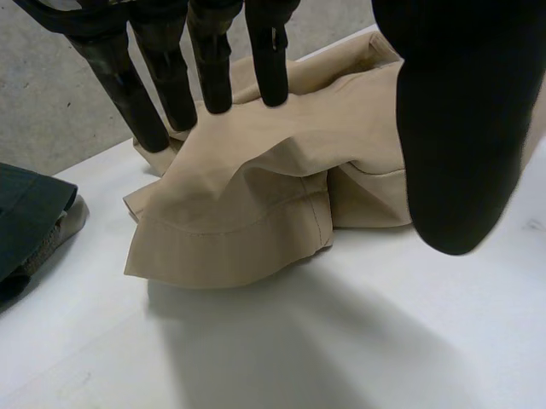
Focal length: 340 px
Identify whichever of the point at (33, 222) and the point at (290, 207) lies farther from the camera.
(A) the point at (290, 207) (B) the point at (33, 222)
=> B
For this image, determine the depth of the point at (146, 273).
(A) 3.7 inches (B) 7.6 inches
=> B
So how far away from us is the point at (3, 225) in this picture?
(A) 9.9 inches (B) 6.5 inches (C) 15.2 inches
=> A
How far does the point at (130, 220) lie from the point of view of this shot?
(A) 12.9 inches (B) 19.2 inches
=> A
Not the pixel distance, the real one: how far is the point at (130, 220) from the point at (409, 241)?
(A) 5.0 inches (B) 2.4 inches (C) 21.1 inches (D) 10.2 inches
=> D
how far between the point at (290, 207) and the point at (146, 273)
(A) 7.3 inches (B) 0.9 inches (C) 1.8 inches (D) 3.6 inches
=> D
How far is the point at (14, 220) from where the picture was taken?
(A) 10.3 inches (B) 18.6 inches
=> A
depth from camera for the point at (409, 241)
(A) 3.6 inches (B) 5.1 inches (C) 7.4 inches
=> C
